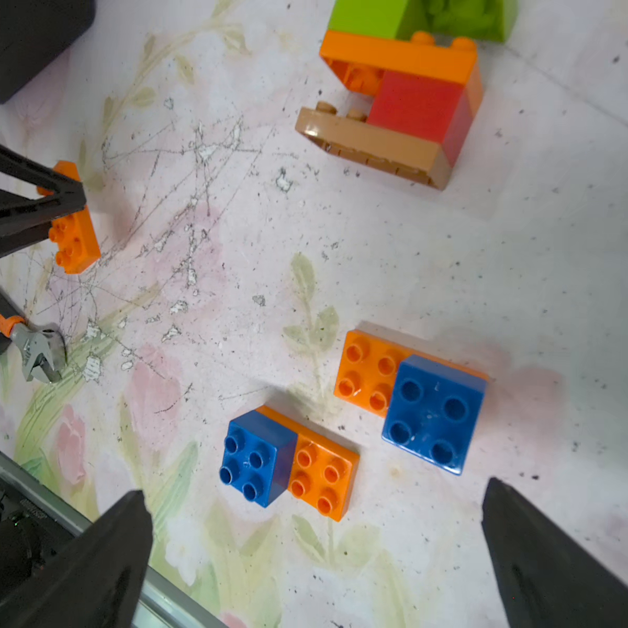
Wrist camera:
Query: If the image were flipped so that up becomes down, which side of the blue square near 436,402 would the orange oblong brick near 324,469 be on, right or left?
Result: left
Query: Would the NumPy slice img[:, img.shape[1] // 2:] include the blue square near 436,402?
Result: yes
